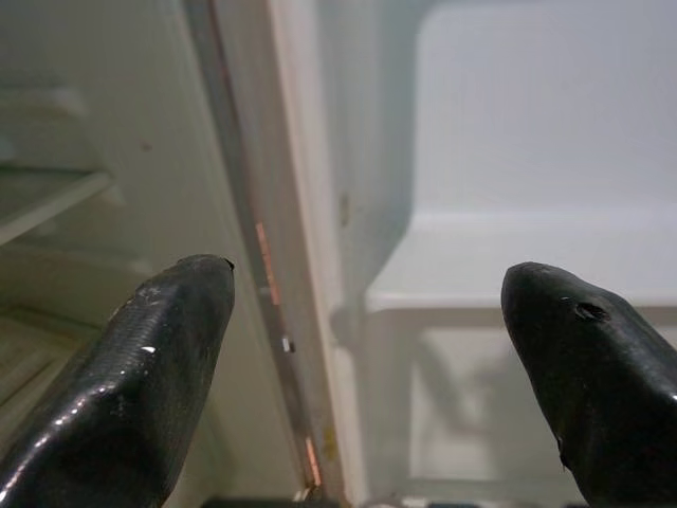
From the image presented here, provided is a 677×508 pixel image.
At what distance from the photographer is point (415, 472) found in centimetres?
41.6

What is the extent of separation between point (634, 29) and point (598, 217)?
9.6 centimetres

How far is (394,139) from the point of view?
8.93 inches

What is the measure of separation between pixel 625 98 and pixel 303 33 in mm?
168

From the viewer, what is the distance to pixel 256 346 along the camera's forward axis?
1.162ft

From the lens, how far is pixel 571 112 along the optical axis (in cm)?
21.6

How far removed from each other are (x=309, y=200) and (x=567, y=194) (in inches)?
6.09

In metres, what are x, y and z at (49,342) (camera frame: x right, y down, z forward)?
(-0.264, 0.079, 0.384)

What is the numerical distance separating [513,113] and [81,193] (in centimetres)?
27.9

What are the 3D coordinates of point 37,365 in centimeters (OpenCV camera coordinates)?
(-25.9, 9.4, 36.3)

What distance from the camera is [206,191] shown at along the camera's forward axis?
279mm

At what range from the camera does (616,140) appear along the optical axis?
0.22 meters

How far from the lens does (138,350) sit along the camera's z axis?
6.1 cm

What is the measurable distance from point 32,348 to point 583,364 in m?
0.45

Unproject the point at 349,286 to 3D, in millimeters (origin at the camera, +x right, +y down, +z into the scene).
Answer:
(3, 14, 197)

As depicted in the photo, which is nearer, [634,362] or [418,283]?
[634,362]

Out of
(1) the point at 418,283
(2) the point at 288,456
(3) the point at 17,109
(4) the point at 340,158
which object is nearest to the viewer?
(4) the point at 340,158

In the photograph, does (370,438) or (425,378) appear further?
(425,378)

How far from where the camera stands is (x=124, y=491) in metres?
0.06

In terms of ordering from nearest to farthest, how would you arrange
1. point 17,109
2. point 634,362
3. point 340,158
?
point 634,362, point 340,158, point 17,109

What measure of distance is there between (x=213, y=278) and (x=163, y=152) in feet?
0.71

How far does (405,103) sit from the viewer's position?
21.9cm

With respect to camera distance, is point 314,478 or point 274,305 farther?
point 314,478
